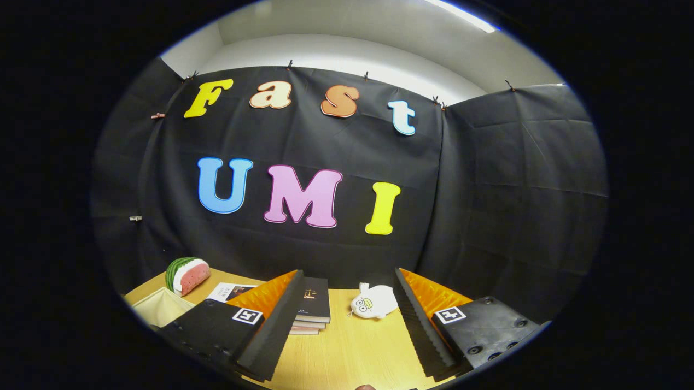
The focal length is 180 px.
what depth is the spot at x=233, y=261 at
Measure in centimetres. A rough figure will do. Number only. 75
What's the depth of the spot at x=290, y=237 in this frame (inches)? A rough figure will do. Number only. 32
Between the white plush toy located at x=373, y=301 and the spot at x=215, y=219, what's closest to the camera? white plush toy located at x=373, y=301
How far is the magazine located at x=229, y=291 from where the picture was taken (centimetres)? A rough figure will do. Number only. 47
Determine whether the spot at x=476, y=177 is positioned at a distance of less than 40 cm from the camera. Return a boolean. false
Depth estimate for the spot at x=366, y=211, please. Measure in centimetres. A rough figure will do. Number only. 92
